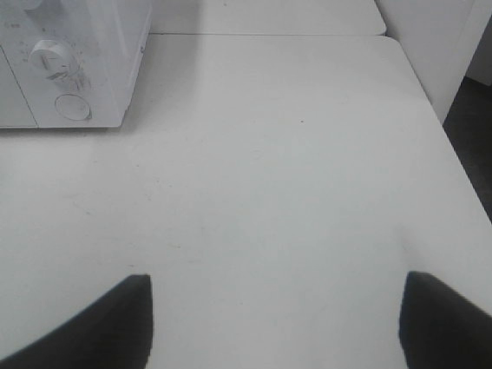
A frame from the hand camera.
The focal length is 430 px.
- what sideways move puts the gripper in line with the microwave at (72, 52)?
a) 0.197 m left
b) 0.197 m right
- a) 0.197 m left
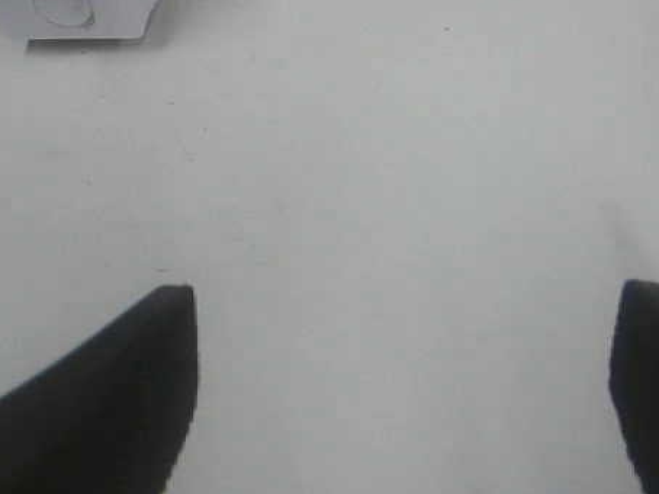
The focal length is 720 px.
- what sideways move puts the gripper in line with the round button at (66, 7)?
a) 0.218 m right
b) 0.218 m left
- b) 0.218 m left
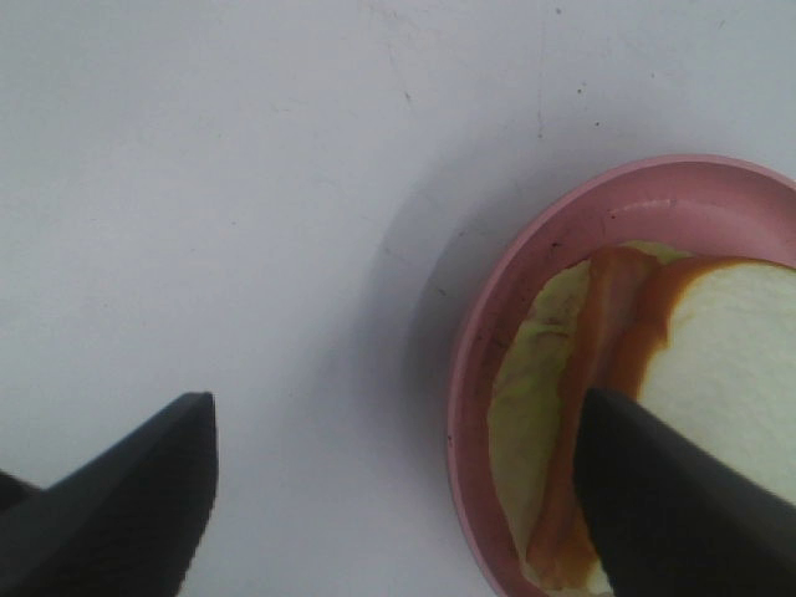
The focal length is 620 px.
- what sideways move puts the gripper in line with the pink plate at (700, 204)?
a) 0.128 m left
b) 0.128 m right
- b) 0.128 m right
